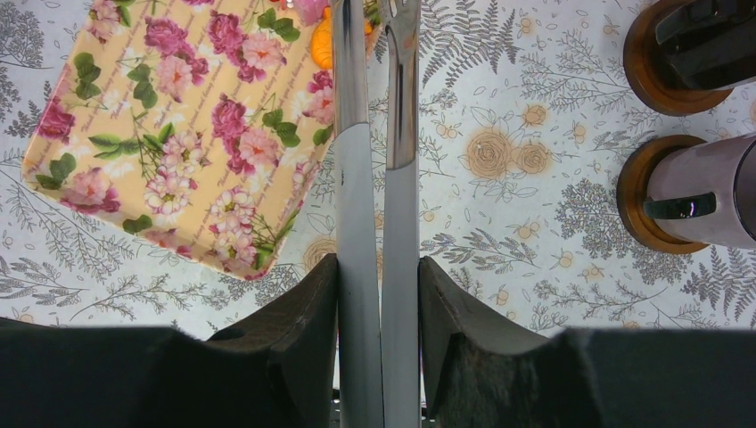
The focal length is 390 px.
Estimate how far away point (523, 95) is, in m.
0.35
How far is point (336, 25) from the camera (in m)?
0.15
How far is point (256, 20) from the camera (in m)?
0.32
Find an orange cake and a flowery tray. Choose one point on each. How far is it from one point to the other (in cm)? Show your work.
Orange cake: at (321, 49), depth ≈ 31.2 cm
Flowery tray: at (178, 134), depth ≈ 32.0 cm
Gap across the image ≈ 13.8 cm
Depth gap = 32.0 - 31.2 = 0.8 cm
Total distance = sqrt(gap across the image^2 + depth gap^2) = sqrt(13.8^2 + 0.8^2) = 13.8 cm
